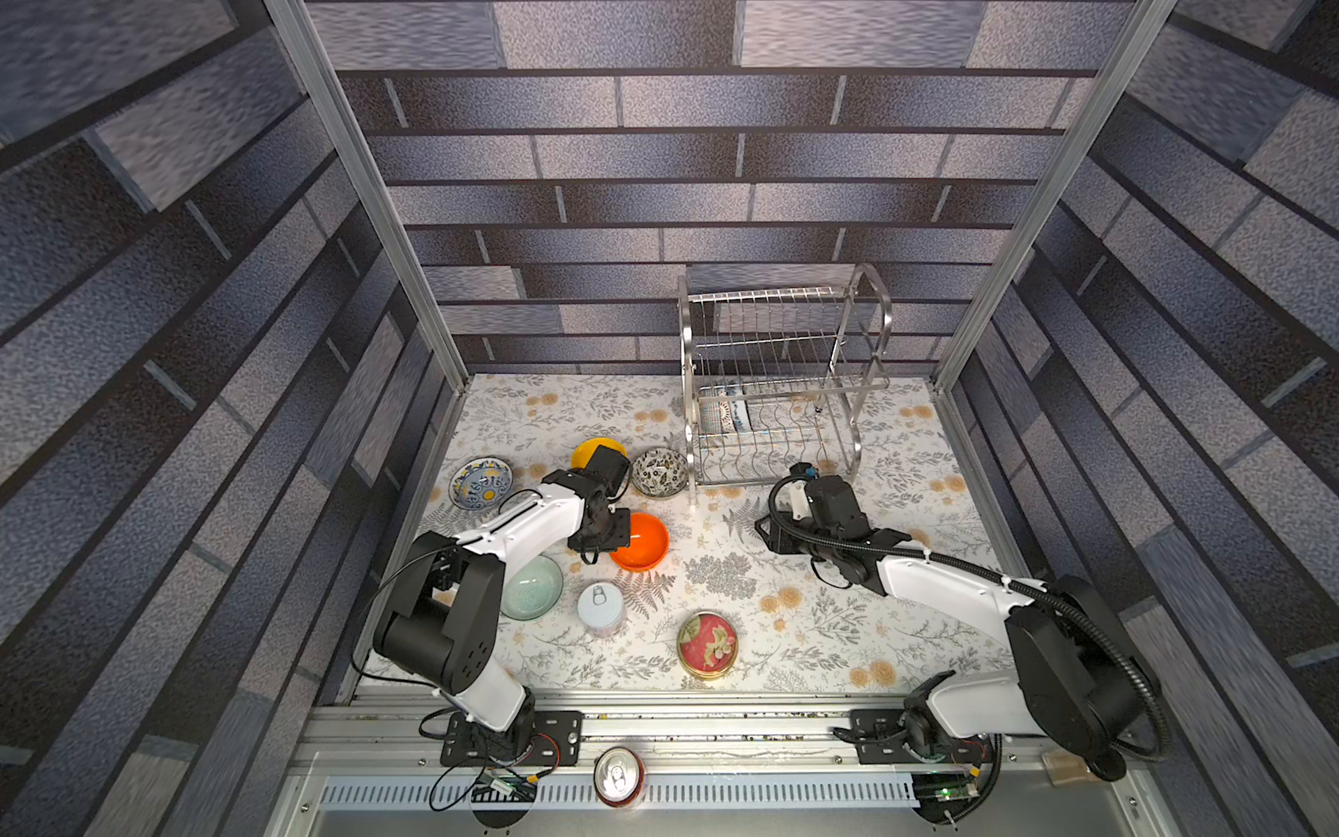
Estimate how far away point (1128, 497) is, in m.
0.756
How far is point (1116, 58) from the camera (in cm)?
74.1
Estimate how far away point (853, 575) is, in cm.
66.4
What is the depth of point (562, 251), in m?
1.018
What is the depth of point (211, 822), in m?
0.611
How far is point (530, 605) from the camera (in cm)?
86.4
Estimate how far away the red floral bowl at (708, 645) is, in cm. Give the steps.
Physical size ≈ 10.3 cm
Opposite edges: (676, 645), (740, 645)
Size in the image = 740 - 676 = 64 px
Focal length ≈ 510 px
Distance = focal length × physical size / size in the image = 510 × 10.3 / 64 = 82.1 cm
